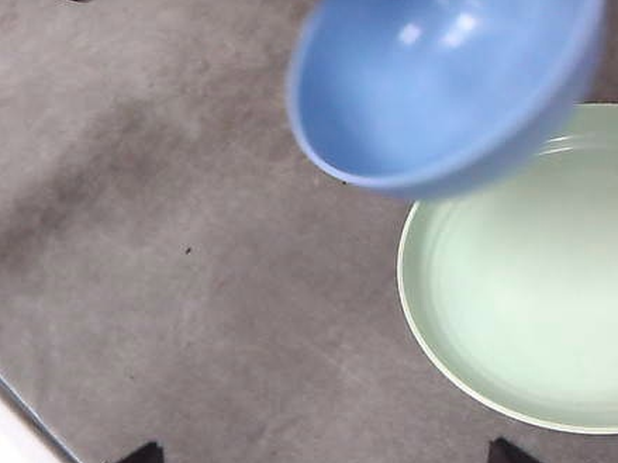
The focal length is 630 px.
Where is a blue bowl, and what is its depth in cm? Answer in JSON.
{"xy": [431, 86], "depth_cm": 31.6}
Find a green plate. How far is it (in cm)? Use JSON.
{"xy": [587, 296], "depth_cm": 35.2}
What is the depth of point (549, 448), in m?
0.328
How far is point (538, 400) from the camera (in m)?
0.336
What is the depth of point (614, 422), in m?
0.311
